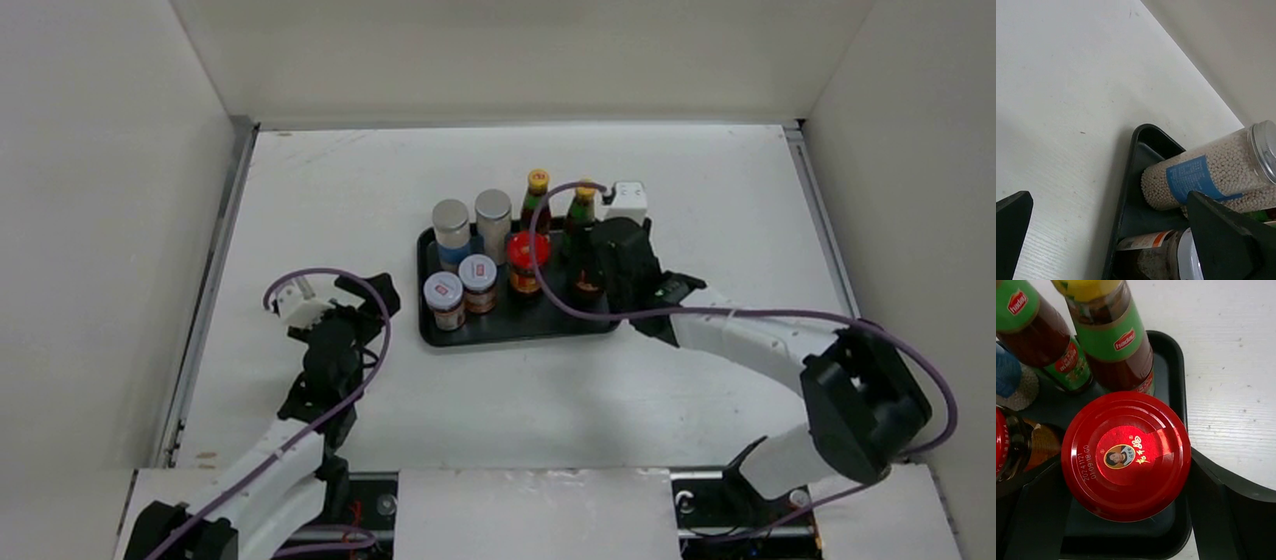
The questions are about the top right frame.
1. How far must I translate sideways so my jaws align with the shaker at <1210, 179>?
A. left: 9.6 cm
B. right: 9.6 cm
B
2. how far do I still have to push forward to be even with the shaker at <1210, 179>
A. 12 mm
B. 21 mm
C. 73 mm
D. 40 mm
C
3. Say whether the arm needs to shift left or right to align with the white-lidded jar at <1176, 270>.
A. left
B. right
B
